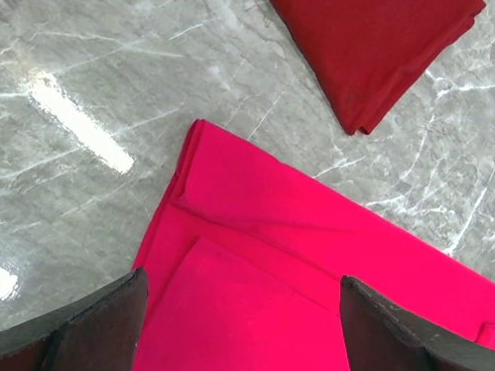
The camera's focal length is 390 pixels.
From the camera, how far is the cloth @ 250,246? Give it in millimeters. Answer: ~339 millimetres
